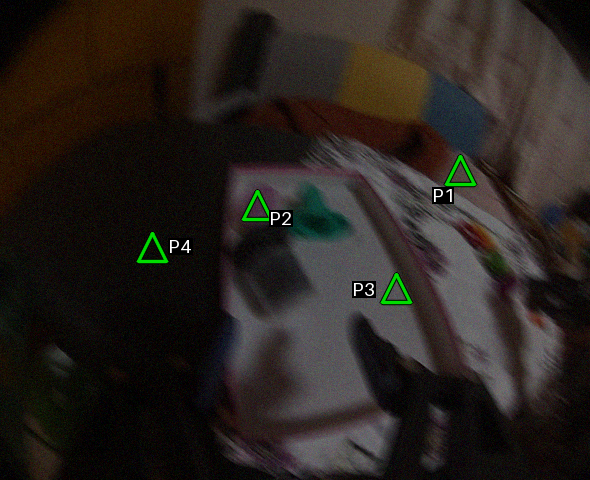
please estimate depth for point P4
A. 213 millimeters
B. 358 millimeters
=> A.
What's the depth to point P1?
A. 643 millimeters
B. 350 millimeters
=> A.
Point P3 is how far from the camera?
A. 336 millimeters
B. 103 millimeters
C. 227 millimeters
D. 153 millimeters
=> C.
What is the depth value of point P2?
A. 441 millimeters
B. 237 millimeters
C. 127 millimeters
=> B.
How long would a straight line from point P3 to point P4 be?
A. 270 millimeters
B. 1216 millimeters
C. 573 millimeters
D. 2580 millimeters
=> A.
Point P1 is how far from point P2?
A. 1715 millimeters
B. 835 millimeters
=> B.
